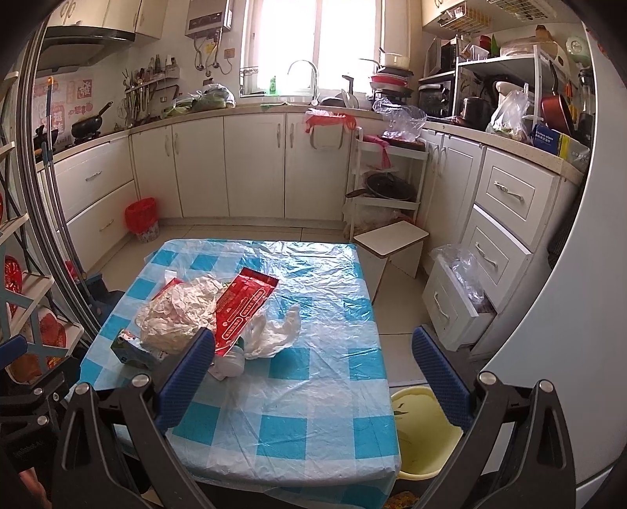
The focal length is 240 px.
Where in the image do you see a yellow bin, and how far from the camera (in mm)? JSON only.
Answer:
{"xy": [427, 435], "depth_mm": 457}

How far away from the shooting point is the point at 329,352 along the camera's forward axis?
33.8 centimetres

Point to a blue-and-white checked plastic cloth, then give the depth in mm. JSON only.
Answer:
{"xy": [314, 392], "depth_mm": 283}

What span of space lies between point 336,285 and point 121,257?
4.874 feet

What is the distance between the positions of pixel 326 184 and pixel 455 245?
2.766ft

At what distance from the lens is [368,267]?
98.0cm

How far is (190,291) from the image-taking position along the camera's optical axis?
1.044 ft

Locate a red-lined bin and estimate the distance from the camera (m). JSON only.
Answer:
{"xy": [142, 219], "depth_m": 1.261}

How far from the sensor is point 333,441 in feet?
0.729

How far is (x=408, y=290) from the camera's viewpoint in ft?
3.623

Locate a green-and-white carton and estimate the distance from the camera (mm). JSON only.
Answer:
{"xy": [129, 349], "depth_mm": 250}

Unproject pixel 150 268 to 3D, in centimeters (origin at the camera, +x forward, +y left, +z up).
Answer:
(47.0, 38.0, -1.2)

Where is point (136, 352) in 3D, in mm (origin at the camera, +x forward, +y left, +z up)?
(250, 243, -123)

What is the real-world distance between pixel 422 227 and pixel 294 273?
92.4cm

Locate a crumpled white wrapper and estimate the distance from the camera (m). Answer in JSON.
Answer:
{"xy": [176, 313], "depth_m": 0.272}

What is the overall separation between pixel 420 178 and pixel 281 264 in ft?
3.131

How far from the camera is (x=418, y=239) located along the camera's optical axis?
1.005 metres

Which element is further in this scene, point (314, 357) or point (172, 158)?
point (172, 158)

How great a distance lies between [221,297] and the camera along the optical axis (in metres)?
0.335

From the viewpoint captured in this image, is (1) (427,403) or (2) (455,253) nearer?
(1) (427,403)

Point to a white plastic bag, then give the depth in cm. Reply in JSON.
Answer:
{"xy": [274, 329], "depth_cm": 35.3}

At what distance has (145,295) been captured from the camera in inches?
15.76

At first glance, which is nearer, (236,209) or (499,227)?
(499,227)
